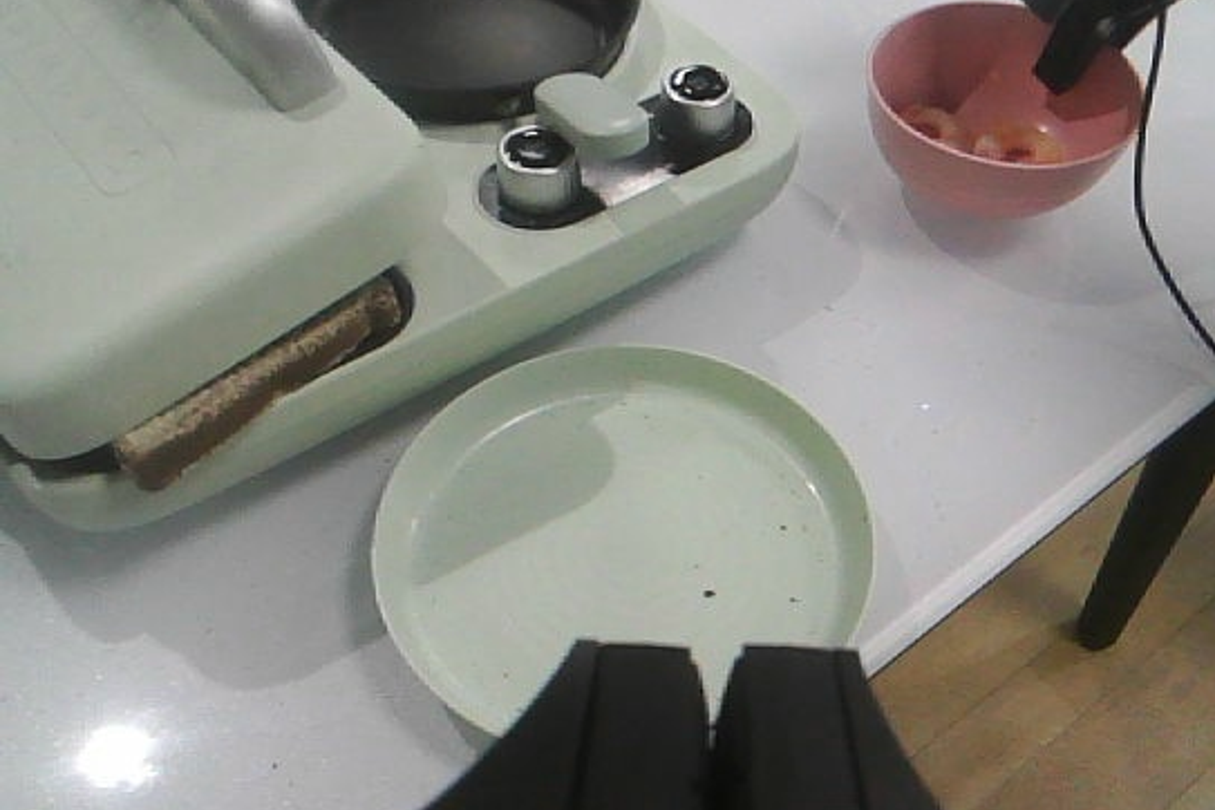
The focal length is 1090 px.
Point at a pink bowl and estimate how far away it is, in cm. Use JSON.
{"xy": [1052, 137], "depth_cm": 57.6}
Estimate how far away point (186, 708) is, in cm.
37.9
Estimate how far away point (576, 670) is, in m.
0.107
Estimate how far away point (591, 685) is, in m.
0.105
